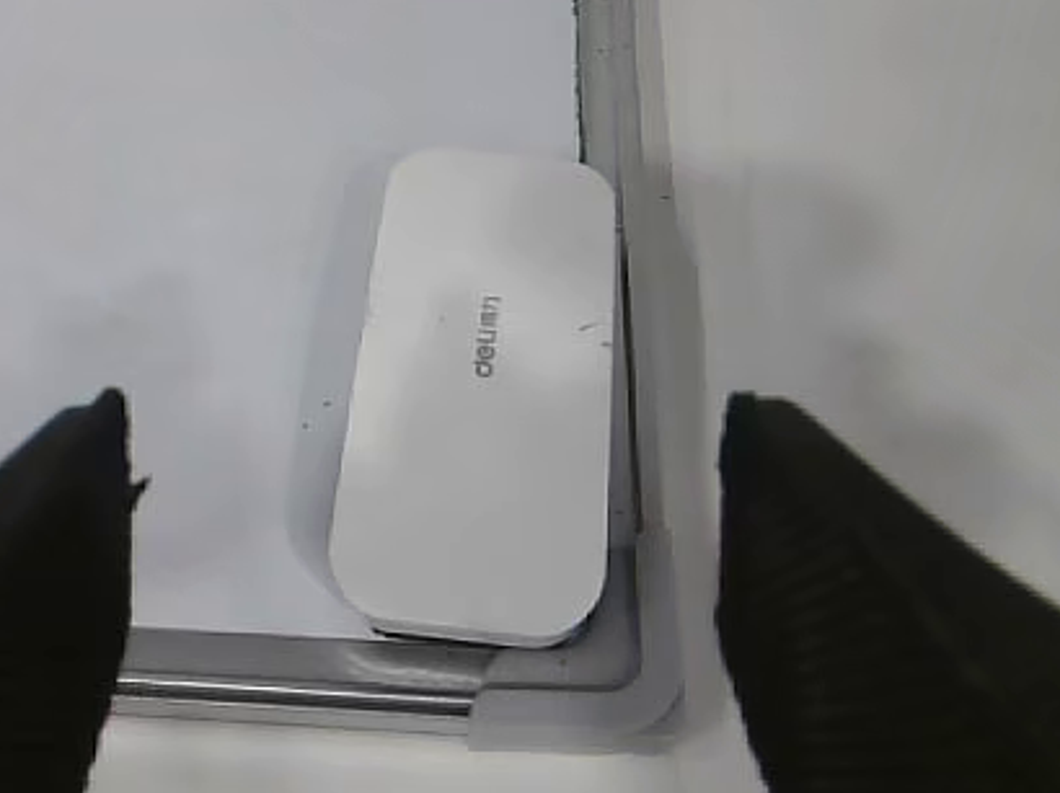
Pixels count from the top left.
**Question:** how wide the white rounded plastic eraser is? Round it.
**Answer:** About 0.06 meters across.

**Question:** Of the large white dry-erase blackboard and the white rounded plastic eraser, which is a longer way from the camera?
**Answer:** The large white dry-erase blackboard is the farther one.

